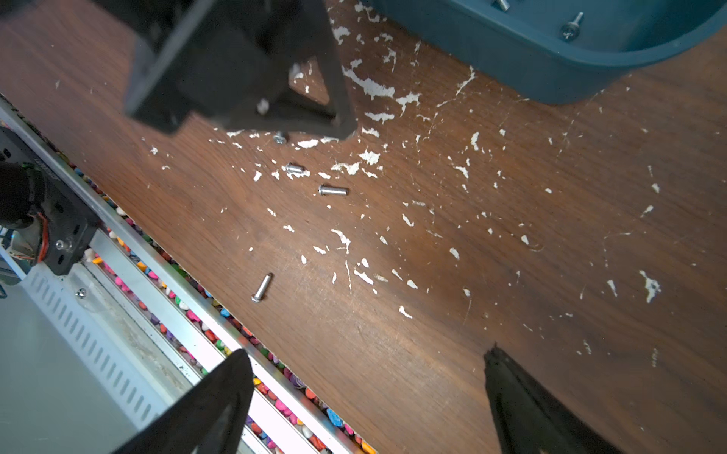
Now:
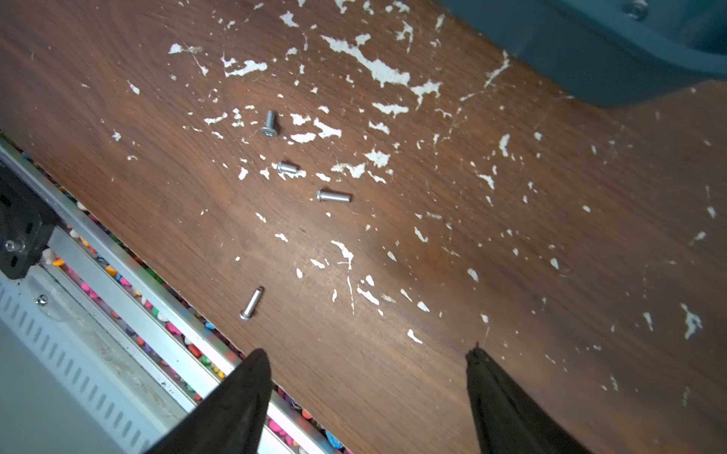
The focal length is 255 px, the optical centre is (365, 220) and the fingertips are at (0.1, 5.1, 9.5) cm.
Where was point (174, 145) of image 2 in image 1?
[201, 155]
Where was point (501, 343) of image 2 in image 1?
[482, 314]
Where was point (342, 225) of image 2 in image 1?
[340, 215]
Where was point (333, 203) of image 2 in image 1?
[333, 196]
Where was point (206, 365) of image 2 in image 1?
[220, 349]
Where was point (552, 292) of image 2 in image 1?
[524, 265]
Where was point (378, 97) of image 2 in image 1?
[369, 108]
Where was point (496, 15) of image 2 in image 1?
[456, 38]
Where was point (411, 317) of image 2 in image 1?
[402, 294]
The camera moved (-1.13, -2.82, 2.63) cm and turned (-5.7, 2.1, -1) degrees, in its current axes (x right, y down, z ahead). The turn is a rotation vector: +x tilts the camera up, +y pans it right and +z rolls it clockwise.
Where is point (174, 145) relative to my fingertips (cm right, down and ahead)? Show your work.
Same point in image 1: (201, 155)
Lens distortion: small
Corrected for the turn = (201, 155) rotated by (5.7, -2.1, 1) degrees = (183, 122)
Disparity in y = 122 - 145 = -23 px
Pixels from centre = 122 - 220 = -98 px
Depth = (focal length × move down - pixels from centre × move ahead) / disparity = (255 × (-2.82) - (-98) × 2.63) / (-23) = (-719.1 - (-257.74)) / (-23) = -461.36 / (-23) = 20.1 cm
Right of the camera ≈ -15.1 cm
Down from the camera ≈ -5.5 cm
Offset = (right, down, depth) - fingertips = (-15.1, -5.5, 20.1) - (0.1, 5.1, 9.5) = (-15.2, -10.6, 10.6) cm
Between the fingers? no
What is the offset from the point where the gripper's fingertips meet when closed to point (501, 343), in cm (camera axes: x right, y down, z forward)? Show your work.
Same point in image 1: (482, 314)
Lens distortion: small
Corrected for the turn = (482, 314) rotated by (5.7, -2.1, 1) degrees = (466, 287)
Disparity in y = 287 - 343 = -56 px
Pixels from centre = 287 - 220 = 67 px
Depth = (focal length × move down - pixels from centre × move ahead) / disparity = (255 × (-2.82) - 67 × 2.63) / (-56) = (-719.1 - 176.21) / (-56) = -895.31 / (-56) = 16.0 cm
Right of the camera ≈ 8.5 cm
Down from the camera ≈ 7.2 cm
Offset = (right, down, depth) - fingertips = (8.5, 7.2, 16.0) - (0.1, 5.1, 9.5) = (8.4, 2.1, 6.5) cm
Between the fingers? no
